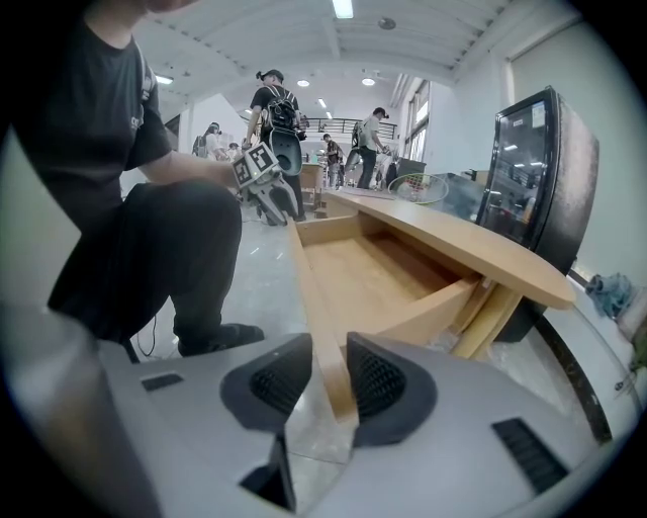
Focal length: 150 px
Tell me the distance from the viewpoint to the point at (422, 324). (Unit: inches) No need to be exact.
About 5 inches
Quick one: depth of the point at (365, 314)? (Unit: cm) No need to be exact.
About 18 centimetres
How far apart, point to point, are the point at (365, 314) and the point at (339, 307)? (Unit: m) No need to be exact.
About 0.04 metres
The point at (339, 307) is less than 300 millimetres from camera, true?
Yep
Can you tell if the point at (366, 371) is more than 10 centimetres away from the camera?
Nope
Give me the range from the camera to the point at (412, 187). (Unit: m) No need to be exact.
About 1.98 metres
